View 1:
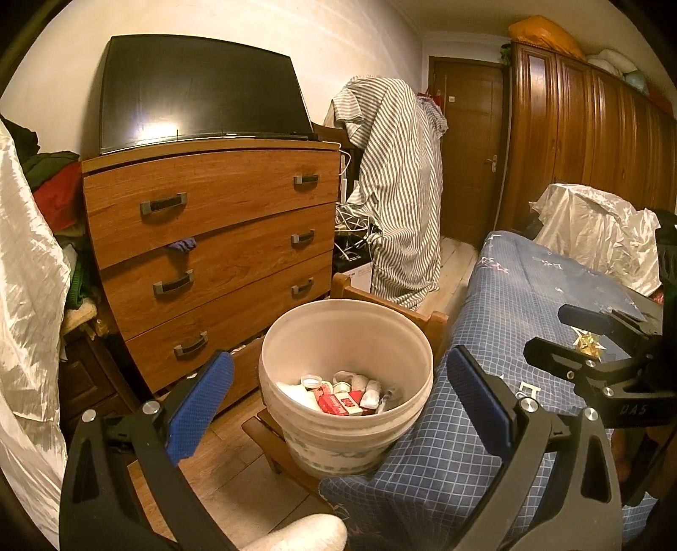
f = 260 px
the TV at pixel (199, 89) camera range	0.550 m
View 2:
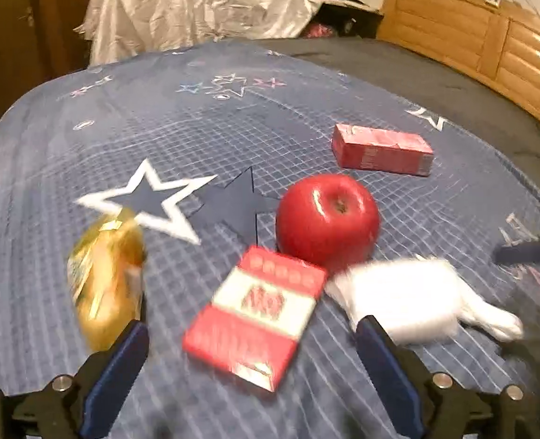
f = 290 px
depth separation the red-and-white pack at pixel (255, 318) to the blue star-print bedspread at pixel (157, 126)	0.250 m
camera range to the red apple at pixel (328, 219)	0.186 m
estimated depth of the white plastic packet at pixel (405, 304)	0.158 m
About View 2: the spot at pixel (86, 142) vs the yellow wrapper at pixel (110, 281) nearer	the yellow wrapper at pixel (110, 281)
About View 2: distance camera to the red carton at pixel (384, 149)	0.327 m
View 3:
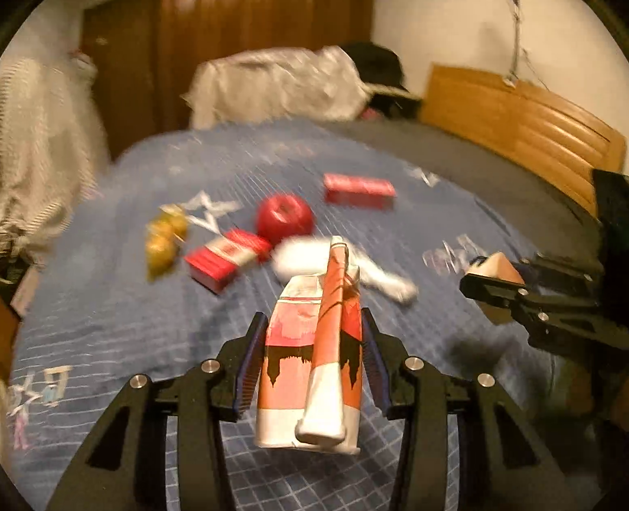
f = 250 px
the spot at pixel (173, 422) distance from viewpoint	0.130 m
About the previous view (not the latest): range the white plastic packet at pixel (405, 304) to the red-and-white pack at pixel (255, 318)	0.092 m
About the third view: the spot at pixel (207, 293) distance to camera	0.249 m
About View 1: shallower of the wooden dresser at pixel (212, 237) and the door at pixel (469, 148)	the wooden dresser
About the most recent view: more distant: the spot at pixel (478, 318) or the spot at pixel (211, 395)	the spot at pixel (478, 318)
